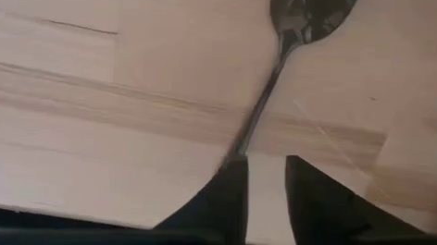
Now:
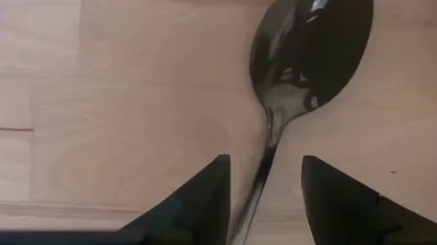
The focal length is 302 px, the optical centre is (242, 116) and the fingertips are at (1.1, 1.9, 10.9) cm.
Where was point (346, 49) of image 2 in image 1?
out of view
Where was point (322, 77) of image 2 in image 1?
[323, 17]
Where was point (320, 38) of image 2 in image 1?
out of view
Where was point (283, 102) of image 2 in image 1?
[292, 31]
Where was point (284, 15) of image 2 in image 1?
out of view
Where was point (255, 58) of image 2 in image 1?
out of view
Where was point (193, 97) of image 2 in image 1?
[226, 21]
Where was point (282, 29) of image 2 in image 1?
out of view
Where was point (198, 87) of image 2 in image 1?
[230, 14]
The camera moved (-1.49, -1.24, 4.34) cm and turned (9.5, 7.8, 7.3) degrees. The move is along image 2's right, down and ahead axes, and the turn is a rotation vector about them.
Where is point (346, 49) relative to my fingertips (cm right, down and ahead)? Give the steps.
In image 1: out of view, so can't triangulate
Estimated depth ≈ 9.8 cm
Right of the camera = (x - centre x) × depth / focal length = (346 - 242) × 9.8 / 302 = 3.4 cm
Down from the camera = (y - centre y) × depth / focal length = (49 - 116) × 9.8 / 302 = -2.2 cm
From the fingertips = (right, down, depth) - fingertips = (3.4, -2.2, 9.8) - (1.1, 1.9, 10.9) = (2.3, -4.1, -1.1) cm
Is that point where the fingertips would close? no
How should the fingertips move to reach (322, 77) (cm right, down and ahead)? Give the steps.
In image 1: (323, 17)
Lens distortion: small
With the camera's turn undone = (323, 17) rotated by (-9.5, -7.8, -7.3) degrees = (269, 65)
Parallax in x = 269 - 322 = -53 px
Pixels from centre = 269 - 242 = 27 px
Depth = (focal length × move right - pixels from centre × move ahead) / parallax = (302 × (-1.49) - 27 × 4.34) / (-53) = (-449.98 - 117.18) / (-53) = -567.16 / (-53) = 10.7 cm
Right of the camera = (x - centre x) × depth / focal length = (322 - 242) × 10.7 / 302 = 2.8 cm
Down from the camera = (y - centre y) × depth / focal length = (77 - 116) × 10.7 / 302 = -1.4 cm
From the fingertips = (right, down, depth) - fingertips = (2.8, -1.4, 10.7) - (1.1, 1.9, 10.9) = (1.7, -3.3, -0.2) cm
Is that point where the fingertips would close? no
